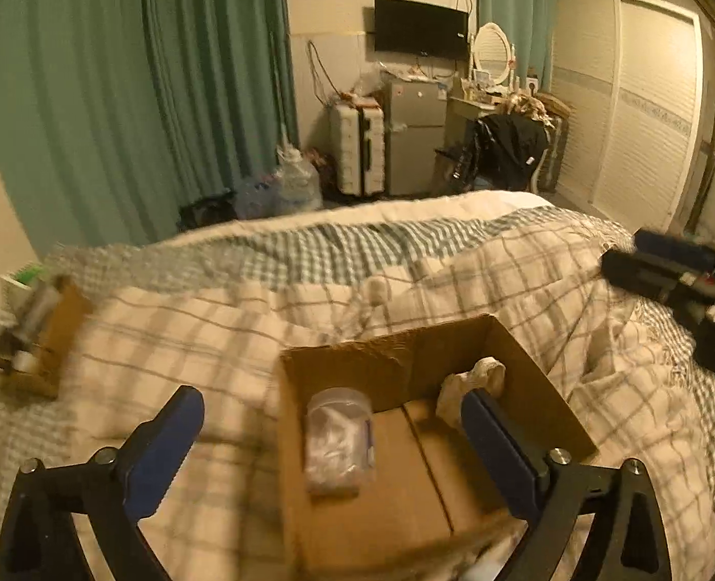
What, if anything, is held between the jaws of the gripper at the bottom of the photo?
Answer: The gripper's jaws are open and are not holding anything.
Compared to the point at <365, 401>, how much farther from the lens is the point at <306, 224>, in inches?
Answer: 16.0 inches.
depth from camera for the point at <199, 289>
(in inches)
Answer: 16.0 inches.
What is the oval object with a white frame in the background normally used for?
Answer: Viewing one's reflection.
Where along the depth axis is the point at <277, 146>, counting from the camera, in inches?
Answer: 81.1 inches.
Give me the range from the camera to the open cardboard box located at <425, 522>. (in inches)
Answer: 8.7 inches.
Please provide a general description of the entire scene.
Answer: The photo shows a bedroom in which an open cardboard box, containing a clear plastic container and a crumpled whitish item, rests on a bed covered with plaid and checkered bedding. Beyond the bed are a suitcase, a small refrigerator, a wall-mounted screen and a dressing table with a mirror. Green curtains hang on the left, and pale sliding doors stand on the right.
